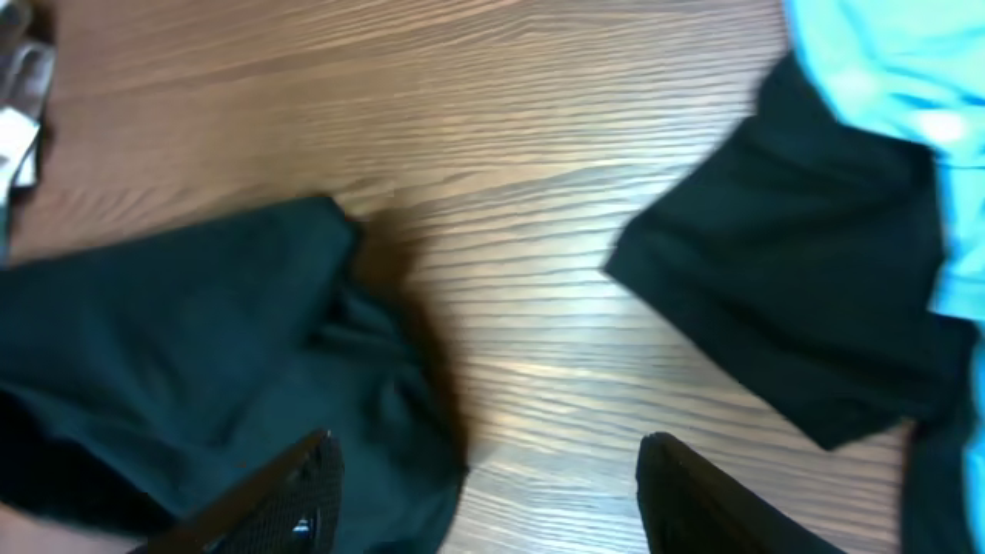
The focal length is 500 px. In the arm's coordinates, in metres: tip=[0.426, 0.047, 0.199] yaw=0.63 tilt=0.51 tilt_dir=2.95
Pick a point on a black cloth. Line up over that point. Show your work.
Black cloth: at (781, 254)
Where the gripper would land: (618, 315)
Offset right in the image ≈ 0.080 m
Offset up in the image ≈ 0.035 m
Image right, in the arm's axes = (cos(yaw), sin(yaw)) = (cos(0.63), sin(0.63)) = (0.808, 0.589)
Image up, in the arm's axes = (-sin(yaw), cos(yaw)) = (-0.589, 0.808)
Move = offset right · image right + offset up · image up = 0.080 · (0.808, 0.589) + 0.035 · (-0.589, 0.808) = (0.044, 0.075) m
New position = tip + move = (0.426, 0.047) + (0.044, 0.075) = (0.470, 0.122) m
Length of the move = √(0.044² + 0.075²) = 0.087 m
Lined up already (within 0.02 m)? 0.087 ≥ 0.02, so no
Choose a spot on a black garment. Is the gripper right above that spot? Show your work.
Black garment: at (271, 348)
Where the gripper would land: (618, 315)
Offset right in the image ≈ -0.169 m
Offset up in the image ≈ -0.015 m
Image right, in the arm's axes = (cos(yaw), sin(yaw)) = (cos(0.63), sin(0.63)) = (0.808, 0.589)
Image up, in the arm's axes = (-sin(yaw), cos(yaw)) = (-0.589, 0.808)
Move = offset right · image right + offset up · image up = -0.169 · (0.808, 0.589) + (-0.015) · (-0.589, 0.808) = (-0.128, -0.112) m
New position = tip + move = (0.426, 0.047) + (-0.128, -0.112) = (0.298, -0.065) m
Length of the move = √((-0.128)² + (-0.112)²) = 0.170 m
Lined up (within 0.02 m)? 0.170 ≥ 0.02, so no
